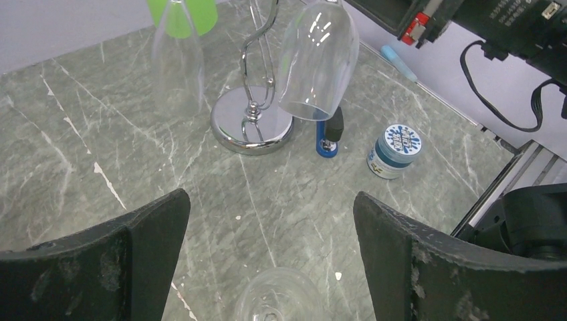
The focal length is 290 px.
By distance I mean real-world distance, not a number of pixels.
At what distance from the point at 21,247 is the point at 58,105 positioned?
248 millimetres

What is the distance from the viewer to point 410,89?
61.3 cm

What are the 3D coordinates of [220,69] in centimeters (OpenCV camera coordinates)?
(-12.6, -18.7, 58.1)

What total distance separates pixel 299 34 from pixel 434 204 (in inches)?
14.33

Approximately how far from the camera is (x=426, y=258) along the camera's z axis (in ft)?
0.244

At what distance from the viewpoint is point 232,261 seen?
0.384 meters

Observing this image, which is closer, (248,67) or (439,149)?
(439,149)

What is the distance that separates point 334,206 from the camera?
17.45 inches

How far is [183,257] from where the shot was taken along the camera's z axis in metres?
0.380

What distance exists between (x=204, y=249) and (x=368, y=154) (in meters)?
0.305

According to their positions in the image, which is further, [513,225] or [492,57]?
[513,225]

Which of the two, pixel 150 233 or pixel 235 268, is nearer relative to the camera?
pixel 150 233

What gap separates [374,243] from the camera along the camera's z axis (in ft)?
0.376

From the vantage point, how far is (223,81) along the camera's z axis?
563 millimetres

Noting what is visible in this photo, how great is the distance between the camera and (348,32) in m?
0.236

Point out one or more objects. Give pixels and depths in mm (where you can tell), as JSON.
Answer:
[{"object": "wine glass rack", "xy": [253, 130]}, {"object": "round tin", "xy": [394, 150], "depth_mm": 427}, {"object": "clear glass", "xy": [274, 297]}]

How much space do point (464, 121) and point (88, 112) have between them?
2.315 ft

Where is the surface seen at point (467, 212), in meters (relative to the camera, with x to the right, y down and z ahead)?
(0.300, 0.081, 0.464)
